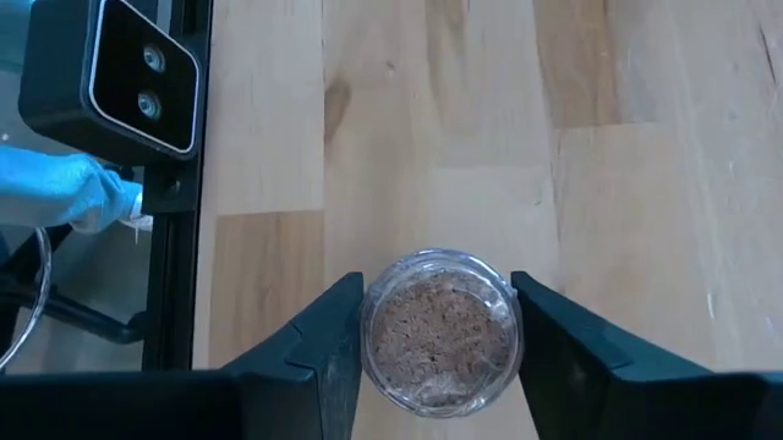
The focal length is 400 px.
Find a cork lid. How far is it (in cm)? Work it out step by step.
Pixel: (442, 315)
Edge pixels: (439, 249), (444, 416)
Size in the image = sqrt((444 - 439)**2 + (416 - 249)**2) = 167 px
Physical size ~ 3.5 cm
Depth = focal length * physical size / size in the image = 400 * 3.5 / 167 = 8.4 cm
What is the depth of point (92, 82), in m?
0.12
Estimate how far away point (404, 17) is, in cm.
16.3
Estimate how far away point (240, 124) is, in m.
0.17
